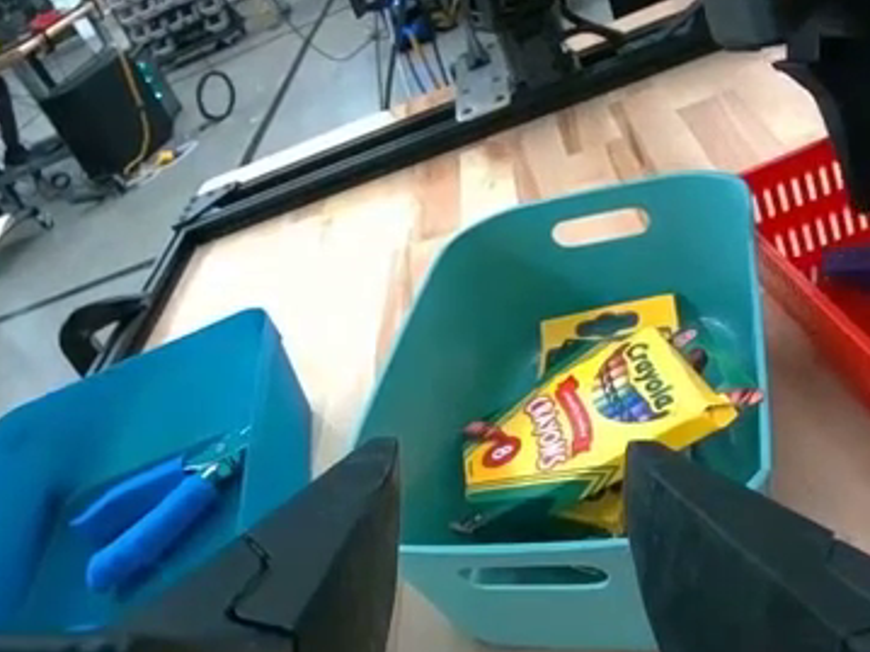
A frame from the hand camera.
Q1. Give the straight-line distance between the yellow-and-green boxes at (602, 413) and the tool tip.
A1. 19.5 cm

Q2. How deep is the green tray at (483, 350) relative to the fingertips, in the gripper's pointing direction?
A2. 25.9 cm

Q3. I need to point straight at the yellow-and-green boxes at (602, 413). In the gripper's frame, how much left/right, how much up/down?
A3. Right: 5.0 cm, then down: 7.6 cm

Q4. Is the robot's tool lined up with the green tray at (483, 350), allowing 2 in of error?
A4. No

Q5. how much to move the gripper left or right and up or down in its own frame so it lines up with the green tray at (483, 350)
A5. Right: 1.0 cm, then down: 8.4 cm

